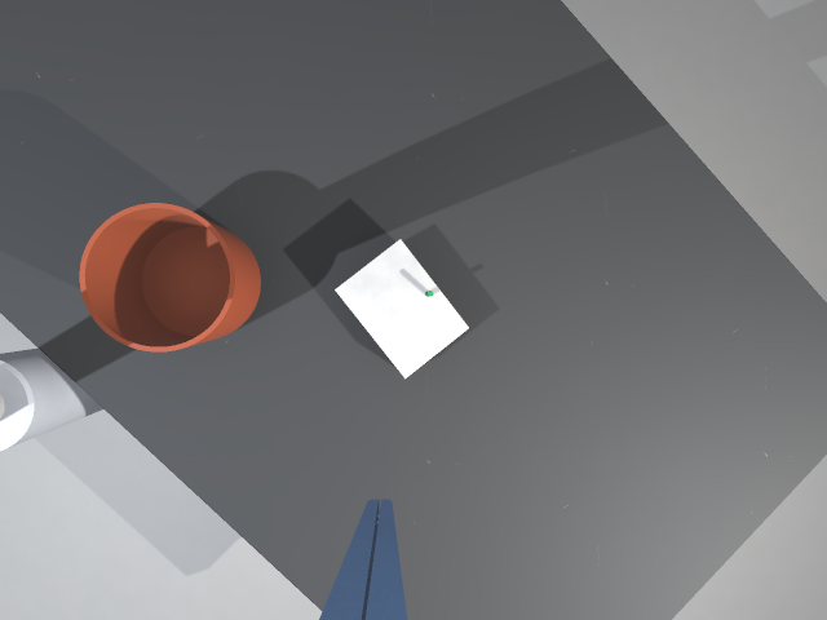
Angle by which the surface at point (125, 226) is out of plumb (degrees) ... 1
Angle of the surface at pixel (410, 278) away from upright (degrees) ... 90
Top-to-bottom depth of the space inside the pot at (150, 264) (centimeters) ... 8.4
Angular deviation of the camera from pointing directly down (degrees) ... 5
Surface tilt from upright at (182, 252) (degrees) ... 90
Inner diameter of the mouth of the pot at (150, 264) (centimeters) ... 11.0
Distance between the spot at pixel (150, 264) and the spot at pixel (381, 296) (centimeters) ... 22.7
